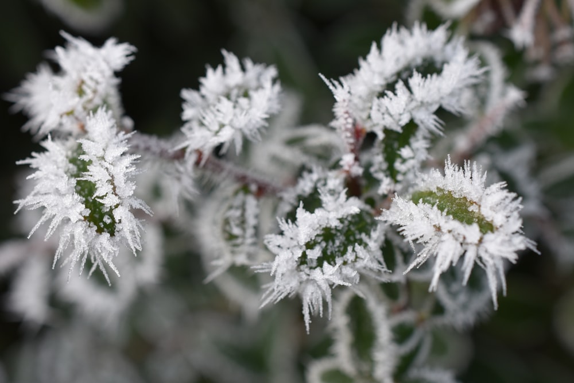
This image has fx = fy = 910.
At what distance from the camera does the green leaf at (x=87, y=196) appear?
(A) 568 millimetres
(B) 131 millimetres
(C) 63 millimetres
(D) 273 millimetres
(B)
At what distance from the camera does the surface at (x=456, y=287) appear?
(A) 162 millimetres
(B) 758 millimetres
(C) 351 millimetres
(A)
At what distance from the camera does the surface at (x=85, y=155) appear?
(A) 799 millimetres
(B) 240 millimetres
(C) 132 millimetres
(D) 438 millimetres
(C)
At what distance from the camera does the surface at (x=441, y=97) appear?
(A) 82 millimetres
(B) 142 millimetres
(B)
